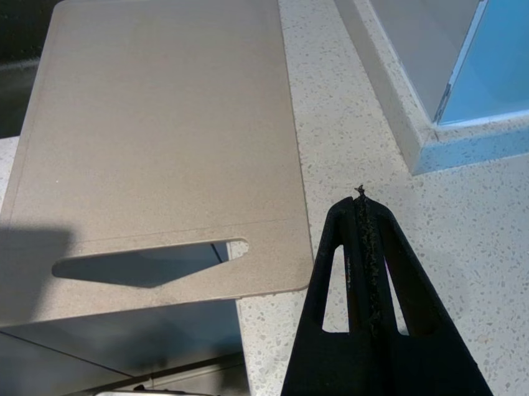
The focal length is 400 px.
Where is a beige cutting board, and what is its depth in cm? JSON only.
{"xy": [157, 166], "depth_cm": 36.4}
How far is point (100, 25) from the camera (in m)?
0.452
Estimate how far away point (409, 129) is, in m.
0.343
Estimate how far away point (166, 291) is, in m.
0.307
